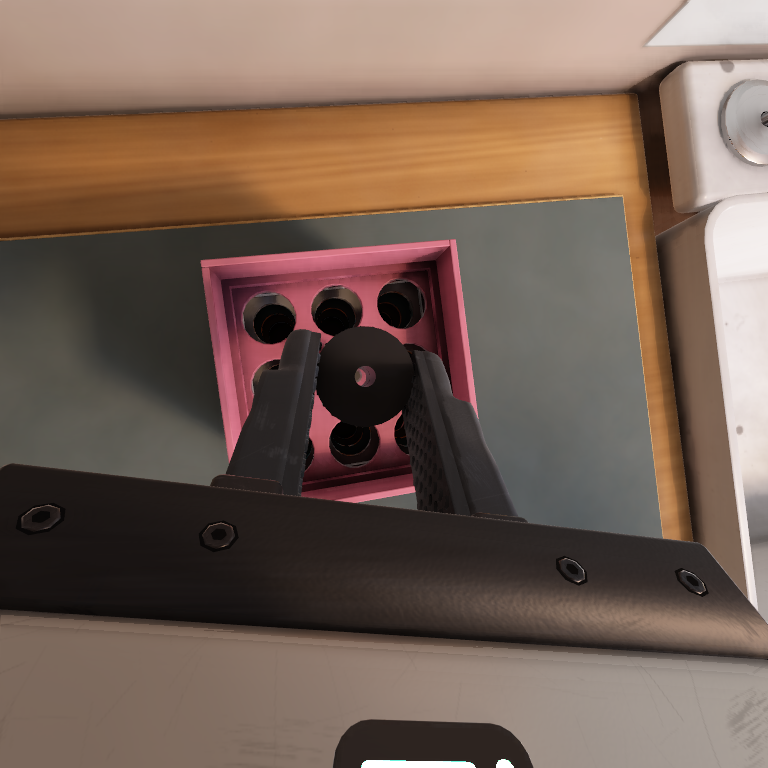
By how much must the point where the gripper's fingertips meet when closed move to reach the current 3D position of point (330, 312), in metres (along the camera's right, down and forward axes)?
(-0.029, -0.042, 0.143)

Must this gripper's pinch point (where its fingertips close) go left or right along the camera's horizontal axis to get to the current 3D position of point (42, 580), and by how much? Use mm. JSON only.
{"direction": "left", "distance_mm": 29}

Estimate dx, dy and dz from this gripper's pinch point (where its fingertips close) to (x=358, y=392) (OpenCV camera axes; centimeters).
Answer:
(-0.1, 0.9, -1.4)

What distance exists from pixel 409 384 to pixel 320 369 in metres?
0.029

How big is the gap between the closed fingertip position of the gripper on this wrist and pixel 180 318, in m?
0.213

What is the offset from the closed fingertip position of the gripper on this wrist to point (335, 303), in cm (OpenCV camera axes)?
(-2.3, -4.4, 11.8)

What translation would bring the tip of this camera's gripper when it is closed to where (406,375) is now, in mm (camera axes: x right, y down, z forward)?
(15, 4, -11)

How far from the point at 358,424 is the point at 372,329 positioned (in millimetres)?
31

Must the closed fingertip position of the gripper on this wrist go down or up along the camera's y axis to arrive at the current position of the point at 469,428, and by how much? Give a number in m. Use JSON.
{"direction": "down", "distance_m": 0.018}

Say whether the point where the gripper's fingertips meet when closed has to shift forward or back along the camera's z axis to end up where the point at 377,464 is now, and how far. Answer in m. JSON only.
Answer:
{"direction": "forward", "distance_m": 0.070}

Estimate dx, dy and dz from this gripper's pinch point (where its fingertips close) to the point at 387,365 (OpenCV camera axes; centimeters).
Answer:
(0.9, 0.0, -1.2)

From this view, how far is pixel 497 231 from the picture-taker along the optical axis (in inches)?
13.74

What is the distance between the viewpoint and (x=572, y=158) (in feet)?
1.211

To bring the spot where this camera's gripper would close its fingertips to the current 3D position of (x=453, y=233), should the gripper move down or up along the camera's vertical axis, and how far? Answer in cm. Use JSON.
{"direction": "up", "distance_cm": 11.2}

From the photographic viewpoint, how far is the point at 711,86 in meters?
0.345

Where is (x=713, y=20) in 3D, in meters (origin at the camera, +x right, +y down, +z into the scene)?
(0.231, -0.255, 0.306)

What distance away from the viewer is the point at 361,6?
254 millimetres

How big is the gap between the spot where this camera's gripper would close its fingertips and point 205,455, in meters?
0.209

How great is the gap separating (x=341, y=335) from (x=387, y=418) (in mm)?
30

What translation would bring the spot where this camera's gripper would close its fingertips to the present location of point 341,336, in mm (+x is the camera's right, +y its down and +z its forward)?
(-6, -9, -15)
